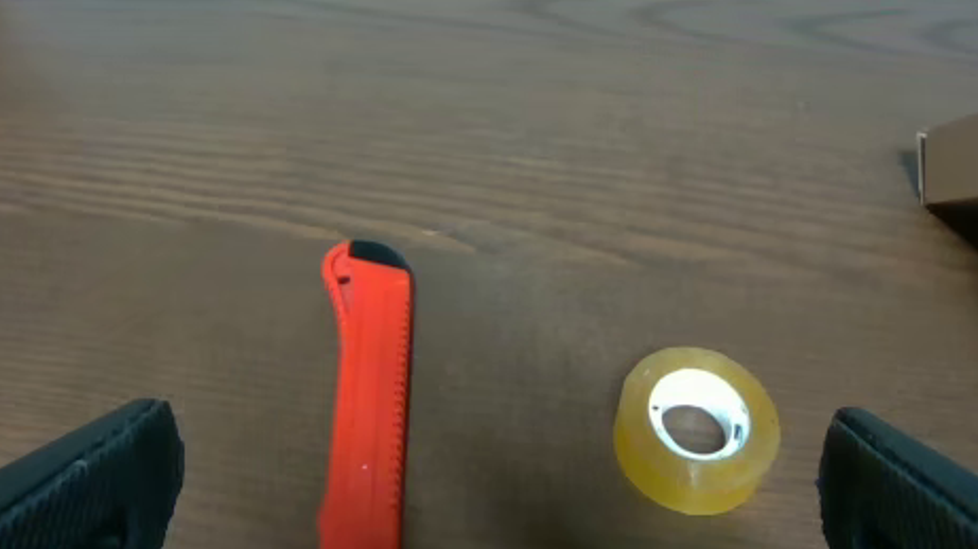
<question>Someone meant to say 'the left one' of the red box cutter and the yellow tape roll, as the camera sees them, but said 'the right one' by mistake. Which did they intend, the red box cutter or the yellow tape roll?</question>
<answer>The red box cutter</answer>
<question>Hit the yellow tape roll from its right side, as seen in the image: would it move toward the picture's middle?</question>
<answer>Yes</answer>
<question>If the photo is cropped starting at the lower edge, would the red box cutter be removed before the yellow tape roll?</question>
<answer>No</answer>
